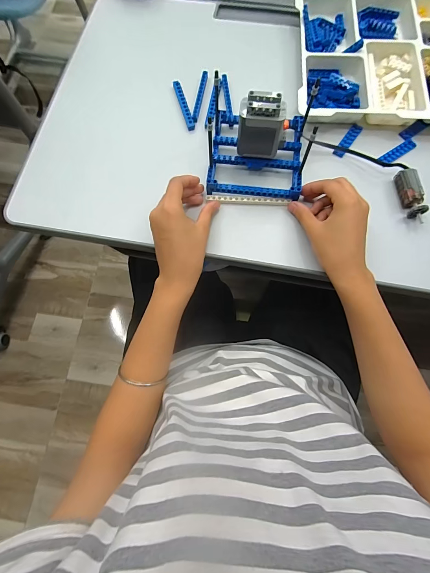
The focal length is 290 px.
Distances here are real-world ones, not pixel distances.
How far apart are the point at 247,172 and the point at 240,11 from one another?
1.116ft

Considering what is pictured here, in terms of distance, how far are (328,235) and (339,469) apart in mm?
235

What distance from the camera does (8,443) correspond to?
88.9cm

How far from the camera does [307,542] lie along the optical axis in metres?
0.181

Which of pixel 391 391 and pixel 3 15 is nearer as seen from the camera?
pixel 391 391

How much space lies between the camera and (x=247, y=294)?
2.045ft

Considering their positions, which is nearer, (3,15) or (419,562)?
(419,562)

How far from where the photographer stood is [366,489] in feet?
0.713

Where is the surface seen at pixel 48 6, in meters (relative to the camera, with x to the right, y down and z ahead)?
(-0.794, -1.332, 1.360)

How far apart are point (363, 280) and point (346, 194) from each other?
10.1cm

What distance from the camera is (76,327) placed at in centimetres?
97.5

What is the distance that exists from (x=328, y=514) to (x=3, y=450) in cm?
106.9

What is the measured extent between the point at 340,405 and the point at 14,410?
99.3 centimetres

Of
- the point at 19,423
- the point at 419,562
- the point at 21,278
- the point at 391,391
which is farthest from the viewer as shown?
the point at 21,278

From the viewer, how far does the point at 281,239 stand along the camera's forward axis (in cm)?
39.5

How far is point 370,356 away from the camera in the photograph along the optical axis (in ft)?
1.103

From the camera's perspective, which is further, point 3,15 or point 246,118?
point 3,15

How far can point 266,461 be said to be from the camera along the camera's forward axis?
233mm

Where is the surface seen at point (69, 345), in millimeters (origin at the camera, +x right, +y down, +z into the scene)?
(-485, 198, 955)

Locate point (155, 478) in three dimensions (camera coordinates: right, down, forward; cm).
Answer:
(-4.5, 14.5, 21.6)

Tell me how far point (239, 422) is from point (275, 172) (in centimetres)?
33.7

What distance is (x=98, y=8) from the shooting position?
500mm

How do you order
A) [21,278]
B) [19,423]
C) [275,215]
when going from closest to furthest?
[275,215], [19,423], [21,278]
